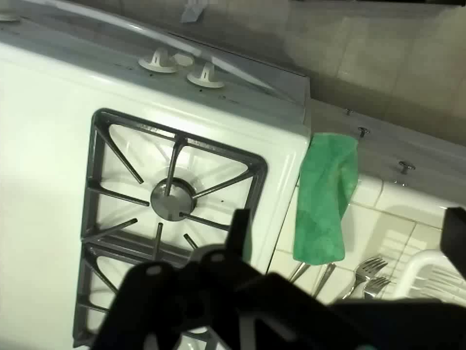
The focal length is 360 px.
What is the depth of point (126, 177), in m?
0.563
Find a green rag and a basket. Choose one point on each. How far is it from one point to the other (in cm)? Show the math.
Green rag: pixel (326, 199), depth ≈ 50.5 cm
Basket: pixel (413, 268), depth ≈ 43.8 cm
Offset in the image plane ≈ 12.7 cm
Depth offset = 50.5 - 43.8 = 6.7 cm
Straight-line distance = sqrt(offset in the image plane^2 + depth offset^2) = sqrt(12.7^2 + 6.7^2) = 14.4 cm
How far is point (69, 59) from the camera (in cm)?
50.5
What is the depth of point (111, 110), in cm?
51.1
